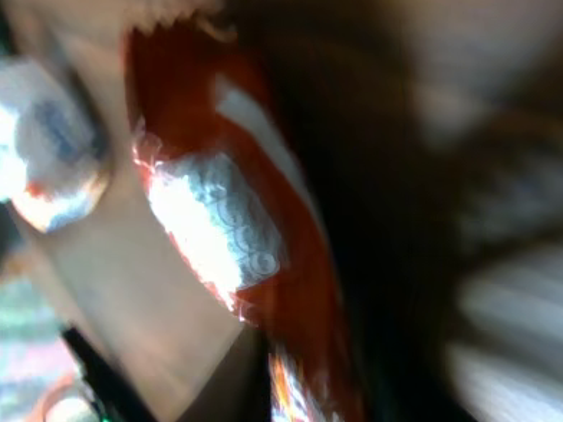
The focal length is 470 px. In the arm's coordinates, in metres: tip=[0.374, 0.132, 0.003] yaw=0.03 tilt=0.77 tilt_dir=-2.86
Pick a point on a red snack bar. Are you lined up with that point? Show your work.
Red snack bar: at (231, 223)
Spot straight below the gripper: (352, 298)
Error right in the picture: about -0.007 m
Error up in the picture: about 0.033 m
Picture right, in the arm's axes = (cos(yaw), sin(yaw)) = (cos(0.03), sin(0.03)) = (1.000, 0.030)
Picture up, in the arm's axes = (-sin(yaw), cos(yaw)) = (-0.030, 1.000)
Move = error right * picture right + error up * picture up = -0.007 * (1.000, 0.030) + 0.033 * (-0.030, 1.000) = (-0.008, 0.033) m
Goal = tip + move = (0.374, 0.132) + (-0.008, 0.033) = (0.366, 0.165) m
Distance to move = sqrt((-0.008)^2 + 0.033^2) = 0.034 m
Lined up (within 0.02 m)? 0.034 >= 0.02, so no
